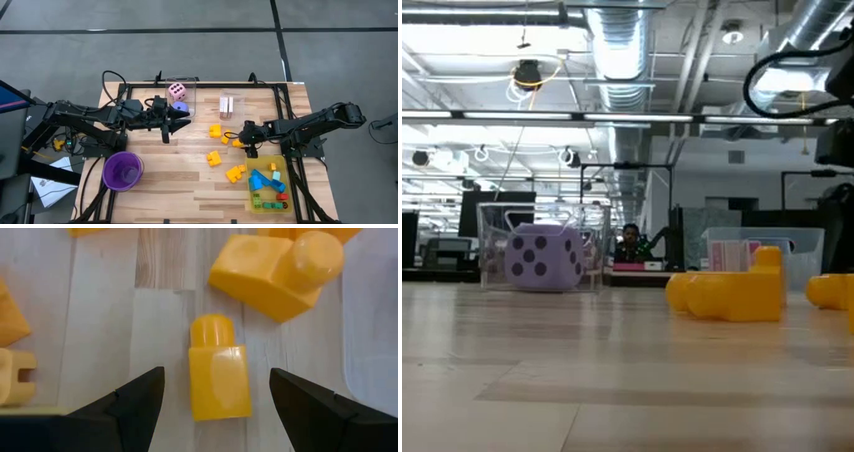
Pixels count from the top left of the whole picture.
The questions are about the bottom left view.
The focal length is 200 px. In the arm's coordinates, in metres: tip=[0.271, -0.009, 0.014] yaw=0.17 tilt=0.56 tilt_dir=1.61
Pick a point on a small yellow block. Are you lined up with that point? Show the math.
Small yellow block: at (219, 374)
Spot straight below the gripper: (219, 375)
Error right in the picture ~ 0.000 m
Error up in the picture ~ 0.001 m
Picture right, in the arm's axes = (cos(yaw), sin(yaw)) = (cos(0.17), sin(0.17)) = (0.986, 0.169)
Picture up, in the arm's axes = (-sin(yaw), cos(yaw)) = (-0.169, 0.986)
Move = error right * picture right + error up * picture up = 0.000 * (0.986, 0.169) + 0.001 * (-0.169, 0.986) = (0.000, 0.001) m
New position = tip + move = (0.271, -0.009) + (0.000, 0.001) = (0.271, -0.008) m
Distance to move = sqrt(0.000**2 + 0.001**2) = 0.001 m
Lined up (within 0.02 m)? 0.001 < 0.02, so yes
